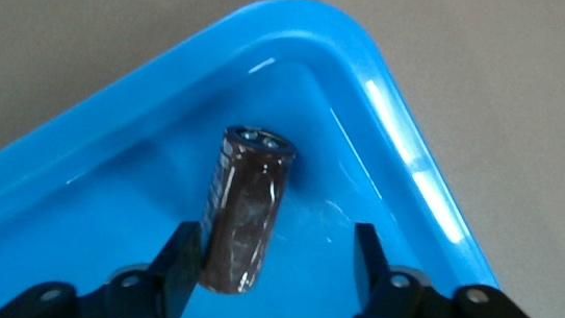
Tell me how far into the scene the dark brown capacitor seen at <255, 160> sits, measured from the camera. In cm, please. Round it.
15
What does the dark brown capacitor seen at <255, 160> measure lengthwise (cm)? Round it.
7
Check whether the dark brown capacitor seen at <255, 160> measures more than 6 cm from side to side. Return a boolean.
False
